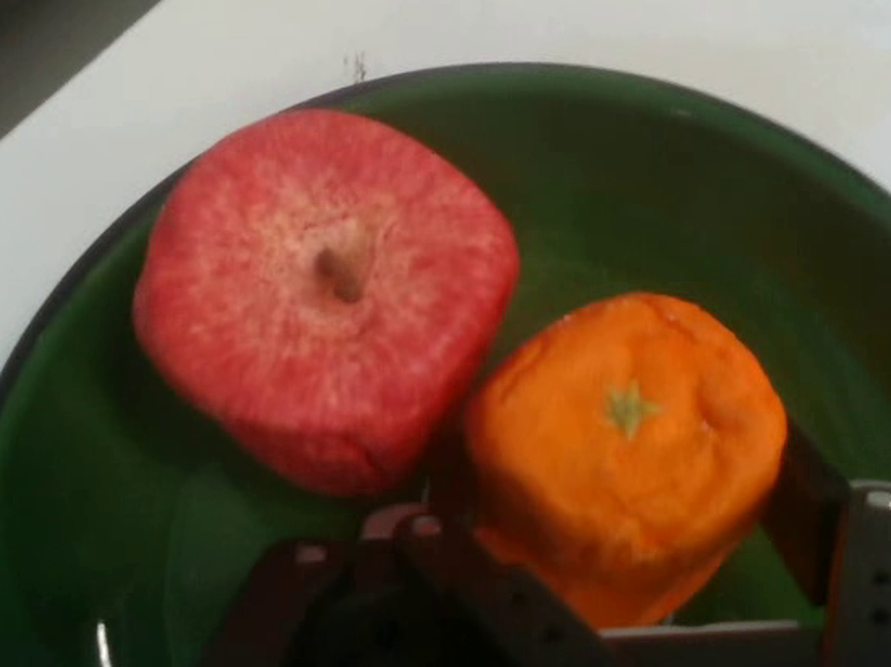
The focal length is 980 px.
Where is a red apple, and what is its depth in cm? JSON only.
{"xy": [321, 293], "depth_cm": 17.8}
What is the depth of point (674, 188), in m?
0.240
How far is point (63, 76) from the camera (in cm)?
26.1
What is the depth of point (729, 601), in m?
0.209
